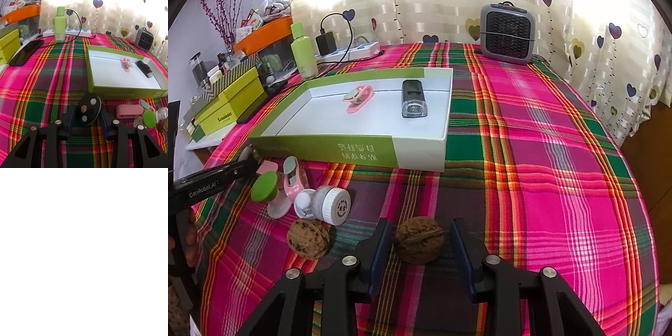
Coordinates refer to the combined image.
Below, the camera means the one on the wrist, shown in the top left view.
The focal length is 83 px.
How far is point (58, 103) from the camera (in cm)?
12.9
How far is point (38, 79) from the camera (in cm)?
15.6
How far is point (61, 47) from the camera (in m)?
0.26
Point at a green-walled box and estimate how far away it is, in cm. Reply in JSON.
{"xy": [127, 93], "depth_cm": 13.0}
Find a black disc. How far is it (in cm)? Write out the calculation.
Pixel: (89, 110)
Edges: (84, 126), (92, 93)
Span in pixels = √((92 - 84)² + (126 - 93)²) = 34 px
Real span ≈ 4.6 cm
Depth = focal length × real span / span in pixels = 83 × 4.6 / 34 = 11.2 cm
